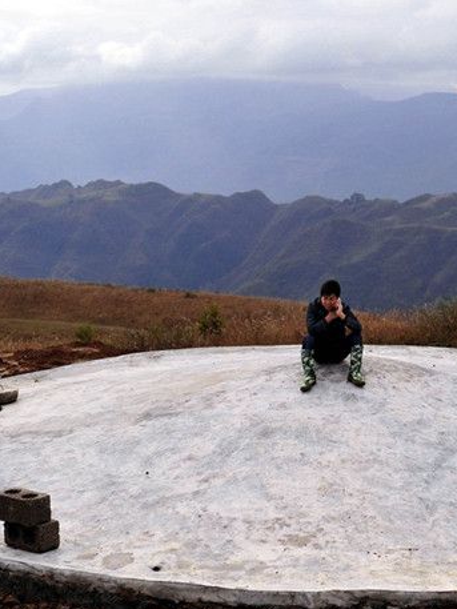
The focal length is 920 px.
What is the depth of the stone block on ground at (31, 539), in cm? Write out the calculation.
Opposite edges: (3, 539), (59, 535)
True size ≈ 34.4 cm
Size in the image = sqrt((59 - 3)^2 + (539 - 535)^2) = 56 px
Depth = focal length * true size / size in the image = 920 * 34.4 / 56 = 565.1 cm
